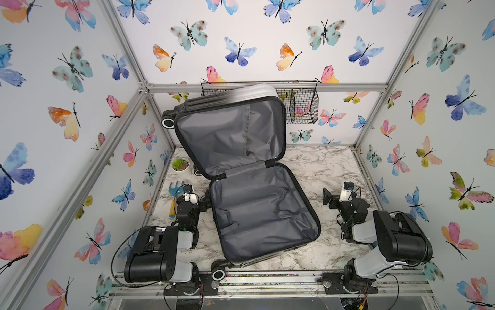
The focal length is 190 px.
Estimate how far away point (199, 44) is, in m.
0.829
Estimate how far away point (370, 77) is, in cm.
94.4
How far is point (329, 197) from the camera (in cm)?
84.8
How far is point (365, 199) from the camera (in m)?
0.995
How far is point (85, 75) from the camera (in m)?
0.662
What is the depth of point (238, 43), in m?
0.829
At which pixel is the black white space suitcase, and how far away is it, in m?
(260, 206), 0.949 m
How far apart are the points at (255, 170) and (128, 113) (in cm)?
60.3
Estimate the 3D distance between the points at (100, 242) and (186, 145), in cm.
47.0
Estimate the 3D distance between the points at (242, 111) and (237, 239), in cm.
52.7
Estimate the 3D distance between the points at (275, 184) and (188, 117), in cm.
56.6
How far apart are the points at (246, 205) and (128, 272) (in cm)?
56.8
